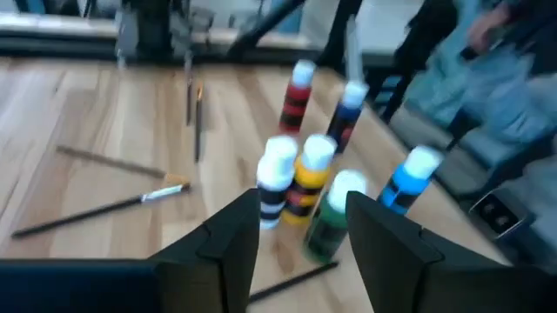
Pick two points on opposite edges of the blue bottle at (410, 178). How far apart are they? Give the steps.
True size ≈ 3.4 cm
Endpoints: (395, 169), (426, 187)
Apparent size = √((426 − 395)² + (187 − 169)²) = 36 px
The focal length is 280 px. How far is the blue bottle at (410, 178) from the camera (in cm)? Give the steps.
Distance = focal length × true size ÷ apparent size = 280 × 3.4 ÷ 36 = 26.4 cm
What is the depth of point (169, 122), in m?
0.394
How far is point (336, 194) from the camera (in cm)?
22.3
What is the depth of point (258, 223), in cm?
9.3
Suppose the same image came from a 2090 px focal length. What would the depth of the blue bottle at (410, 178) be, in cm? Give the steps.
Distance = focal length × true size ÷ apparent size = 2090 × 3.4 ÷ 36 = 197.4 cm
